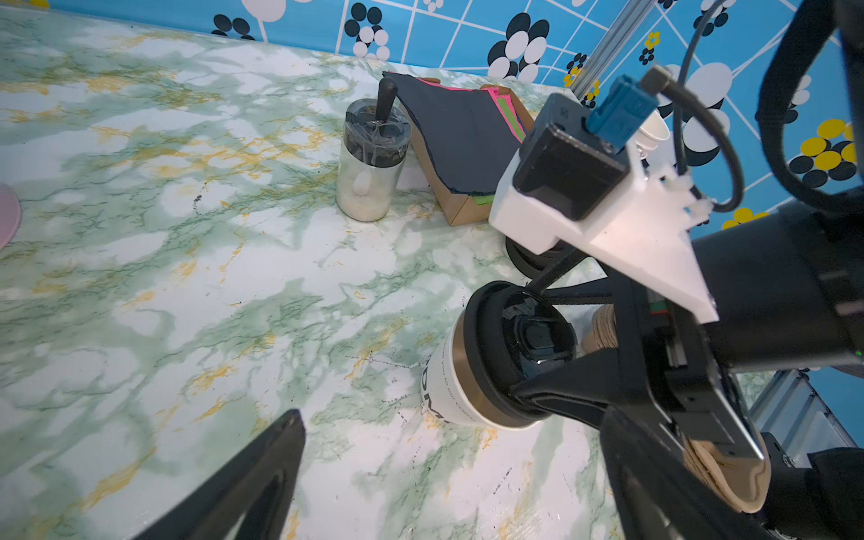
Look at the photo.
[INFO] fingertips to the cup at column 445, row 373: 0.126 m
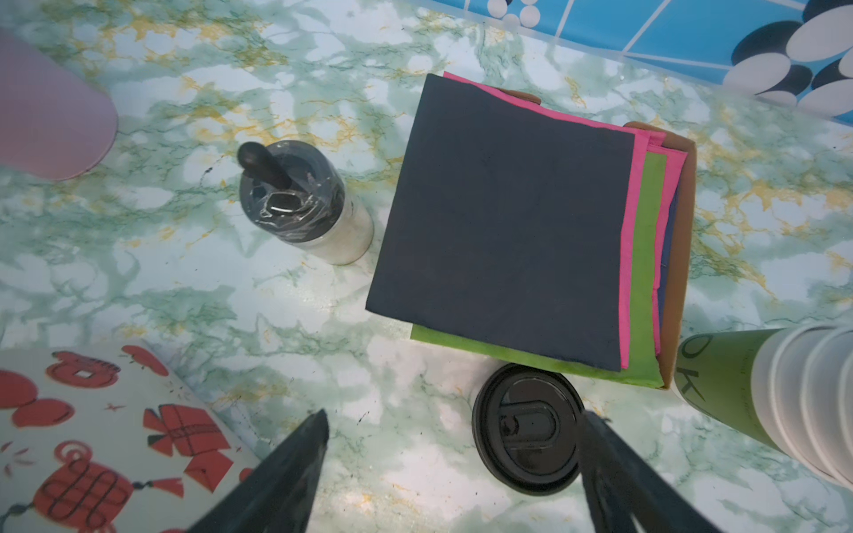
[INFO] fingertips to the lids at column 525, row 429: 0.156 m
